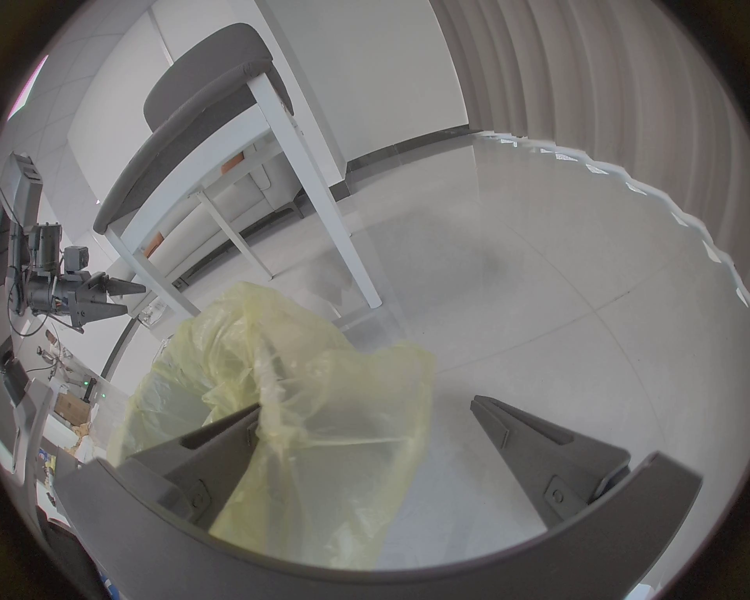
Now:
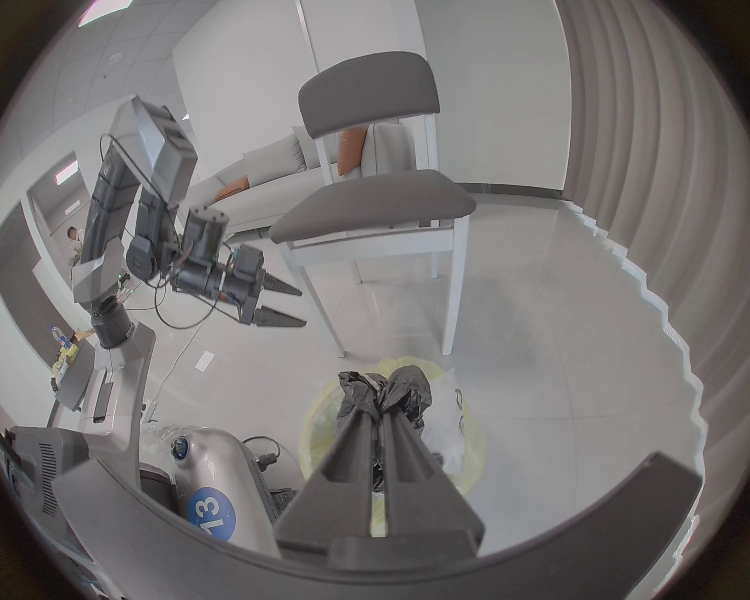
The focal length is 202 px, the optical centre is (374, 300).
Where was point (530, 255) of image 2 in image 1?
[451, 178]
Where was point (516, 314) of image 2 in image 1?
[454, 228]
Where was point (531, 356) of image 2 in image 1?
[494, 261]
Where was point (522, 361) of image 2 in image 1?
[485, 271]
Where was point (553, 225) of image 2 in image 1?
[469, 151]
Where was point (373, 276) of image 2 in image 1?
[285, 266]
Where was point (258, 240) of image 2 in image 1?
[186, 289]
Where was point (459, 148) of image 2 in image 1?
[351, 122]
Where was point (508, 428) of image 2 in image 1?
[509, 369]
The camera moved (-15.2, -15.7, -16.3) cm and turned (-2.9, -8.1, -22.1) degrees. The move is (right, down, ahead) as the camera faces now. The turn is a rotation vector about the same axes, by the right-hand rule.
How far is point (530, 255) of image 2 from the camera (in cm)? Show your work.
In image 1: (451, 178)
Lens distortion: too large to triangulate
Estimated depth ≈ 82.8 cm
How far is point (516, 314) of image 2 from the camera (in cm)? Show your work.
In image 1: (454, 228)
Lens distortion: too large to triangulate
Estimated depth ≈ 61.8 cm
